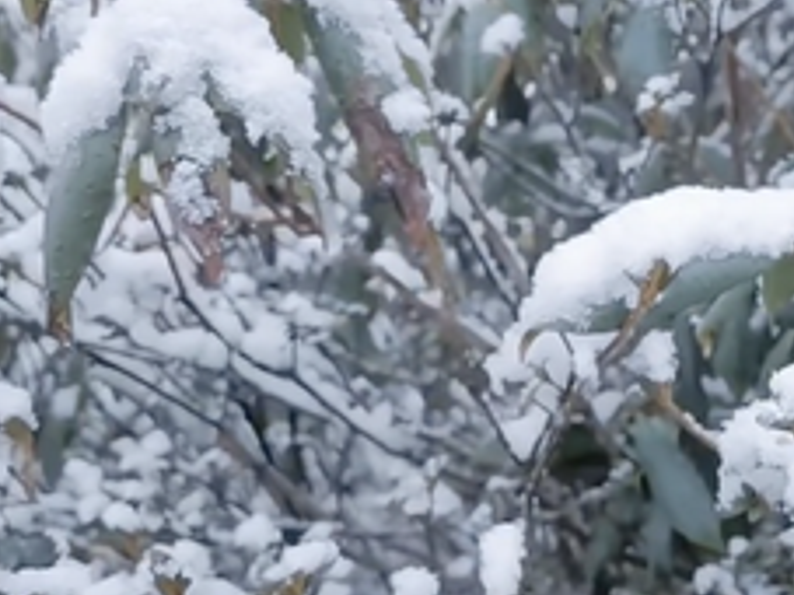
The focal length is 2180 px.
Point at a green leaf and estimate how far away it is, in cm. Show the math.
Position in the image: (78, 215)
Edges: (50, 327), (120, 110)
Apparent span = √((120 - 50)² + (327 - 110)²) = 228 px
Real span ≈ 8.3 cm
Depth = focal length × real span / apparent span = 2180 × 8.3 / 228 = 79.4 cm
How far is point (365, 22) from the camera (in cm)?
86.5
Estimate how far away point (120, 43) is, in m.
0.790
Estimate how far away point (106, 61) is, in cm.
79.5
